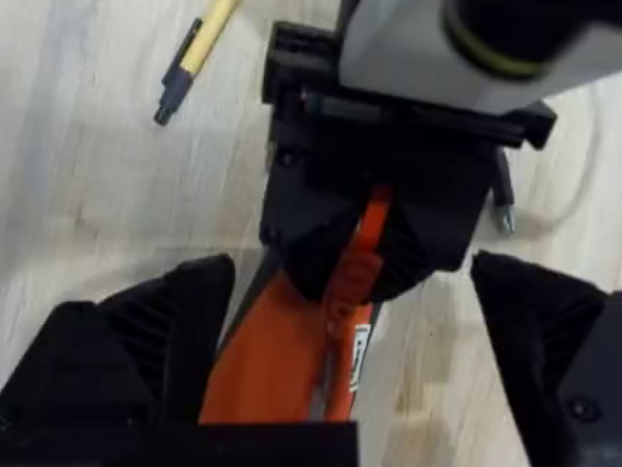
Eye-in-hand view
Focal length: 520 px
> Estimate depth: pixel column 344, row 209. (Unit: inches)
The camera is 8.2 inches from pixel column 344, row 209.
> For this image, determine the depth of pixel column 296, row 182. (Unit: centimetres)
20.1 centimetres, roughly.
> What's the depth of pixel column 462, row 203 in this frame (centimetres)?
20.6 centimetres or so.
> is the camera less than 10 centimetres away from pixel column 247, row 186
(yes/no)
no
